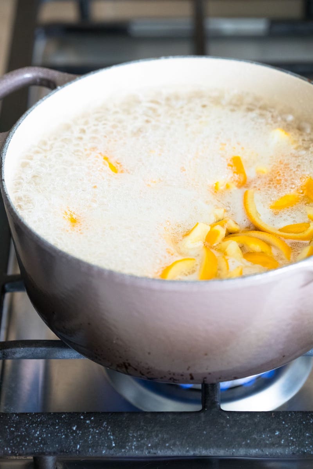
**Question:** Who is nearer to the camera, the citrus peel at x=272, y=241 or the spot at pixel x=190, y=80?
**Answer:** citrus peel at x=272, y=241

**Question:** Tell me how far into the scene the spot at pixel x=246, y=162 sits, measured from the camera. Use meters.
**Answer:** 0.767

**Question:** Estimate how far from the lens the spot at pixel x=208, y=286 is. Use meters.
**Answer:** 0.561

**Question:** the depth at the spot at pixel x=266, y=313, in meters?
**Answer:** 0.589

